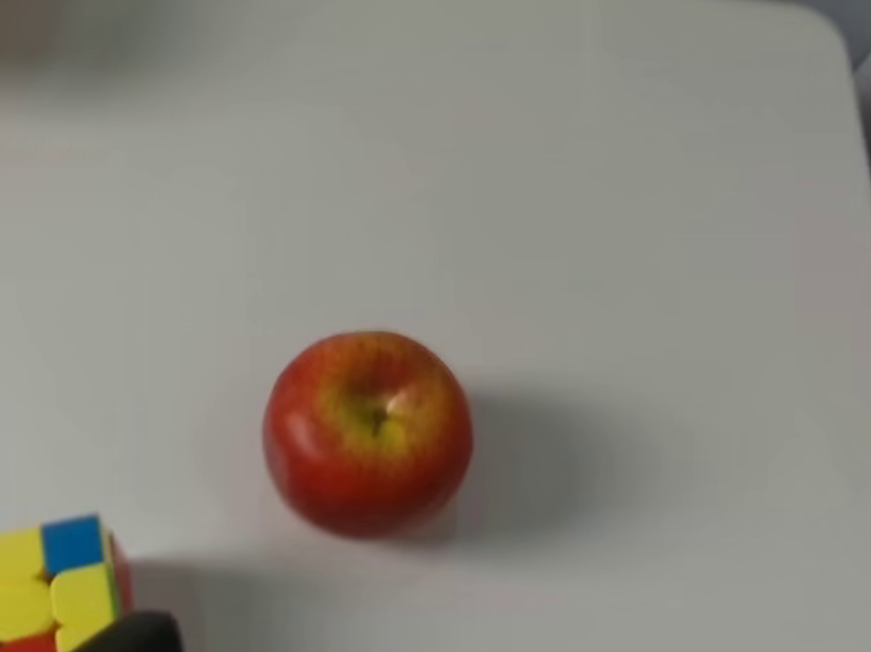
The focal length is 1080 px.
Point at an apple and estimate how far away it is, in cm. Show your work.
Pixel: (368, 426)
Edges: (263, 434), (470, 434)
Size in pixels = 470 − 263 = 207 px
Physical size ≈ 7.7 cm
Distance = focal length × physical size ÷ size in pixels = 1080 × 7.7 ÷ 207 = 40.2 cm
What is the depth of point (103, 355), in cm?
45.5
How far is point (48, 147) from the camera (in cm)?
49.1
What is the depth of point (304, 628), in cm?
43.0
